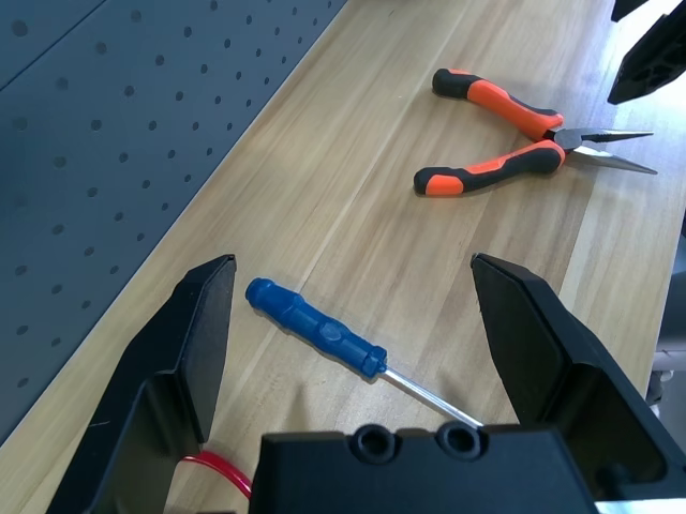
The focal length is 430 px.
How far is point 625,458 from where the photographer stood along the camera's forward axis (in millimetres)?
73

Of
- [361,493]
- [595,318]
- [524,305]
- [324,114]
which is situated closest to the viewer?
[361,493]

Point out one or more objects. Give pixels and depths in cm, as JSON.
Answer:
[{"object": "red-handled scissors", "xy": [221, 471], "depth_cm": 20.6}, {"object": "slim blue-handled screwdriver", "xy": [317, 326], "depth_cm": 22.5}]

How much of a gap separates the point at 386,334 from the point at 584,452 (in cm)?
15.7

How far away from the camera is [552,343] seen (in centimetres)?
8.6

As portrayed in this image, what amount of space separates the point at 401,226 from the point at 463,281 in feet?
0.168

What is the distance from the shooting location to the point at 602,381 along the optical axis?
0.078 m

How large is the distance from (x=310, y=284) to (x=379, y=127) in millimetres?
126

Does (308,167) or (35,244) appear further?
(308,167)

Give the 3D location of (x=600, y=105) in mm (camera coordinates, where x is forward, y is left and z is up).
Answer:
(294, -181, 108)

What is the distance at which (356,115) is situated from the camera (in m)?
0.308

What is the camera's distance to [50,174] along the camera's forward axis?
16.9cm

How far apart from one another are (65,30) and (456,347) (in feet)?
0.737

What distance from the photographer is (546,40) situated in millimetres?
326

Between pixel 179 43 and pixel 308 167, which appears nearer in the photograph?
pixel 179 43

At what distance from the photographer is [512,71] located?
1.033 ft

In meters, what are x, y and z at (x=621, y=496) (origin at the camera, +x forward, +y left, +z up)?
(0.061, -0.041, -0.035)

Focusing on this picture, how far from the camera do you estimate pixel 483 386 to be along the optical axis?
0.222 metres
